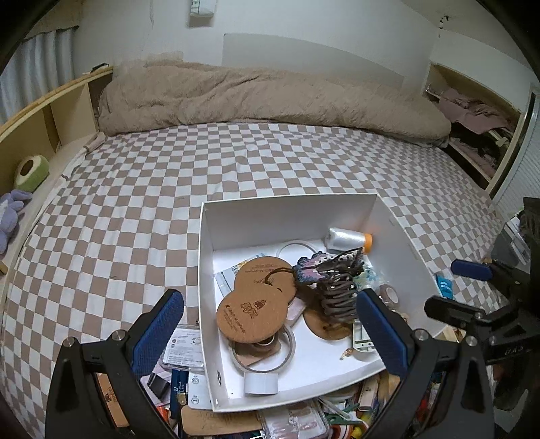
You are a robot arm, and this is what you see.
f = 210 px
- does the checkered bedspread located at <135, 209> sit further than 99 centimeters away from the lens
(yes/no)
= No.
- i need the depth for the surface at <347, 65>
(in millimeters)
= 862
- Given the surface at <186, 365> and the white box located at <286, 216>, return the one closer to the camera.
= surface at <186, 365>
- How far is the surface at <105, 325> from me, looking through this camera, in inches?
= 9.6
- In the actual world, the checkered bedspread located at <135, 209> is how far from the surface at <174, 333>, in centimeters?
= 31.5
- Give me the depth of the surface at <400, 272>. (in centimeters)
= 30.5
